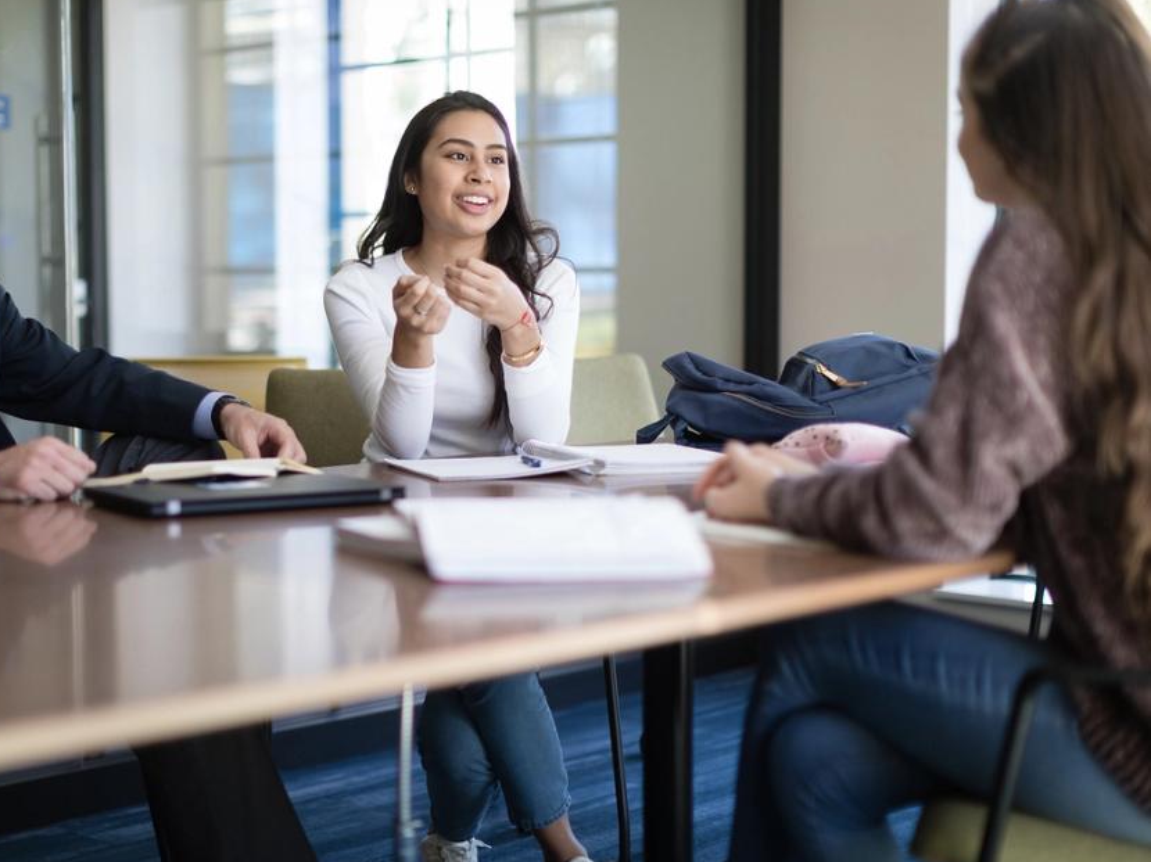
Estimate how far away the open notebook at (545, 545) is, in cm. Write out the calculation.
Endpoints: (338, 538), (706, 541)
Actual size ≈ 28.6 cm
Size in pixels = sqrt((706 - 338)^2 + (541 - 538)^2) = 368 px
Focal length ≈ 1530 px
Distance from the camera = focal length * actual size / size in pixels = 1530 * 28.6 / 368 = 118.9 cm
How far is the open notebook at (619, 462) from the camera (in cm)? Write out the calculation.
Endpoints: (519, 451), (719, 454)
Actual size ≈ 25.6 cm
Size in pixels = sqrt((719 - 519)^2 + (454 - 451)^2) = 200 px
Distance from the camera = focal length * actual size / size in pixels = 1530 * 25.6 / 200 = 195.8 cm
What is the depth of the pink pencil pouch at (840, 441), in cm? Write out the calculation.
Endpoints: (773, 444), (904, 442)
Actual size ≈ 16.1 cm
Size in pixels = sqrt((904 - 773)^2 + (444 - 442)^2) = 131 px
Distance from the camera = focal length * actual size / size in pixels = 1530 * 16.1 / 131 = 188.0 cm
